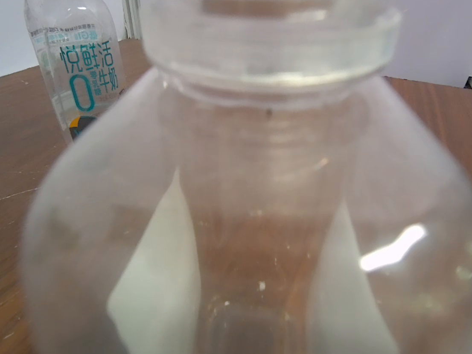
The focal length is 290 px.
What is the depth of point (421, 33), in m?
0.47
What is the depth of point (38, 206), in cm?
21.8
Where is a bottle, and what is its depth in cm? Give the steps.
Location: (71, 28)
Endpoints: (33, 44), (112, 19)
Size in pixels = √((112 − 33)² + (44 − 19)²) = 83 px
Physical size ≈ 6.3 cm
Distance = focal length × physical size / size in pixels = 290 × 6.3 / 83 = 22.0 cm
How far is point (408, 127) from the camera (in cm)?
34.3
